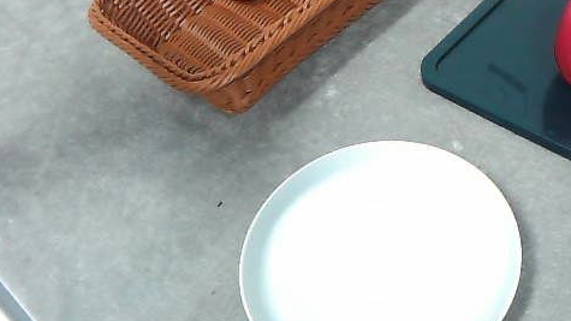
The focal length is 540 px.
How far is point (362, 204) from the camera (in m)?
0.395
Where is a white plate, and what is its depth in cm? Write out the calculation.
Location: (380, 255)
Opposite edges: (249, 318), (511, 210)
Apparent span = sqrt((511 - 249)^2 + (318 - 210)^2) = 283 px
Physical span: about 18.5 cm
Depth = focal length * physical span / apparent span = 540 * 18.5 / 283 = 35.3 cm
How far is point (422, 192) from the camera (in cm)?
39.1
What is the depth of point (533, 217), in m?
0.370
